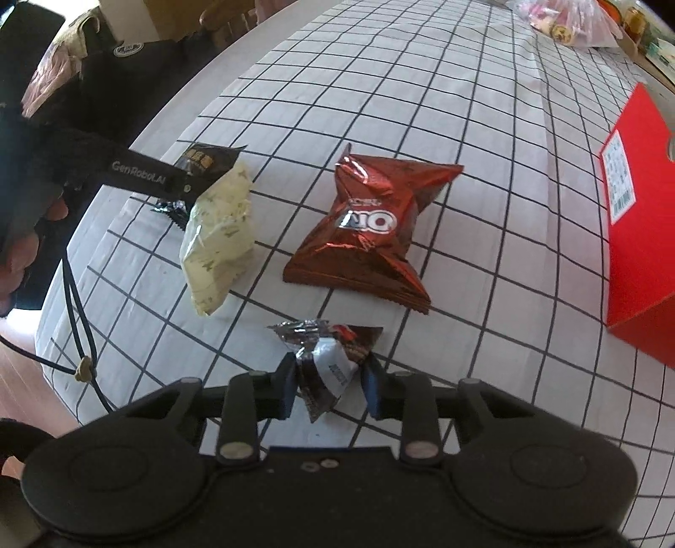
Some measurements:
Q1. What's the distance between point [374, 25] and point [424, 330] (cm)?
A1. 44.4 cm.

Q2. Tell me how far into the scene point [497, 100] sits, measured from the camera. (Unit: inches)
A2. 10.0 in.

